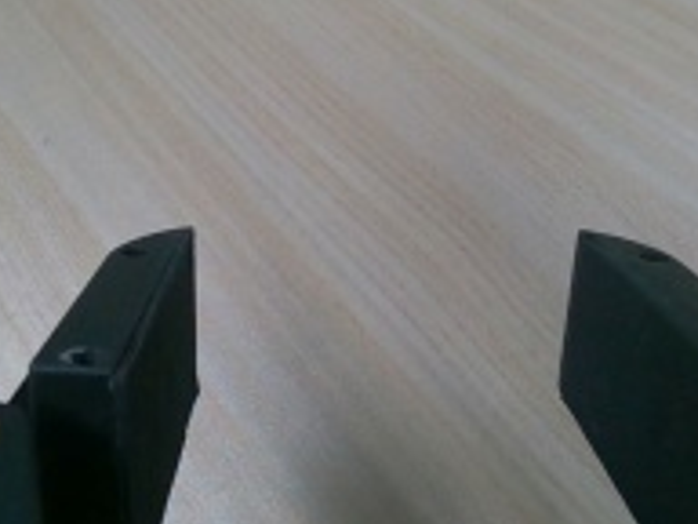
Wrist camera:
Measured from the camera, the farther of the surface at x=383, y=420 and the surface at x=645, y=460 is the surface at x=383, y=420.
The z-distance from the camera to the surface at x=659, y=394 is 8 centimeters.
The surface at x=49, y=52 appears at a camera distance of 18 centimeters.
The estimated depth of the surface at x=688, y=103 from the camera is 15 centimeters.
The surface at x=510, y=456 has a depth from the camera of 13 centimeters.
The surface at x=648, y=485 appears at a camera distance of 8 centimeters.
